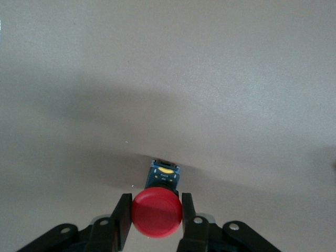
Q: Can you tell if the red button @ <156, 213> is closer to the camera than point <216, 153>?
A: Yes
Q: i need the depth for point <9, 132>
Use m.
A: 0.214 m
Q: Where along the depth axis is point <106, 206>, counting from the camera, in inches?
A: 9.1 in
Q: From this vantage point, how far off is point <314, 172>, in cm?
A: 22.8 cm
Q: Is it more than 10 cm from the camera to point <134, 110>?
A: Yes
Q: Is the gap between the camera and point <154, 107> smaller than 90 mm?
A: No
